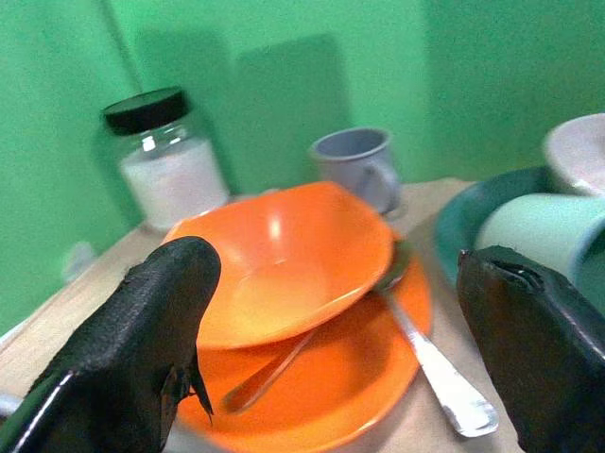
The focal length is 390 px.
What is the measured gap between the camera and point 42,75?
381mm

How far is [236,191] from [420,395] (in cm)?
34.8

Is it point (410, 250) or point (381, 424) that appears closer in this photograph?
point (381, 424)

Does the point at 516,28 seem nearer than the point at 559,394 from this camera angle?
No

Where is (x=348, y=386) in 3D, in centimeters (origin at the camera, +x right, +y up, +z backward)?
(2.5, -9.5, -22.7)

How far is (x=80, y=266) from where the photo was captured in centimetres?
40.8

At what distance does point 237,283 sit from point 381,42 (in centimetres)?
26.0

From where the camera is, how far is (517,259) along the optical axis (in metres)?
0.084

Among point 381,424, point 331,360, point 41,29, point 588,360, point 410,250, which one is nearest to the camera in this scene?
point 588,360

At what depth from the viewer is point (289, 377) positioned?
0.241 metres

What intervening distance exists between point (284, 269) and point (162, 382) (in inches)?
9.99

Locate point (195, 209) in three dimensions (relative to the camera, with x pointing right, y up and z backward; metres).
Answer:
(-0.123, 0.018, -0.428)

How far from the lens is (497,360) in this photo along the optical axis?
0.262 feet

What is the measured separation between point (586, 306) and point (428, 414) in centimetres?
16.9

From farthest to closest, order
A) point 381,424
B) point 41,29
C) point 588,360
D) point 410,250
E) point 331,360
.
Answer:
point 41,29 > point 410,250 > point 331,360 > point 381,424 > point 588,360

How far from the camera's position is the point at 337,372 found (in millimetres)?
237

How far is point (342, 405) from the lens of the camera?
0.218 meters

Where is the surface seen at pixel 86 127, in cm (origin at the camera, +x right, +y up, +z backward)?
(-23.8, 10.7, -41.5)

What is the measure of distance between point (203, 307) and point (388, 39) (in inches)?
13.69

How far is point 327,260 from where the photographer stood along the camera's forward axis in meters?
0.304

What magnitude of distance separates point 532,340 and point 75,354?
77mm

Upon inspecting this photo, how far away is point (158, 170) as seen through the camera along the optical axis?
400 millimetres

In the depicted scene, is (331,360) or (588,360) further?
(331,360)
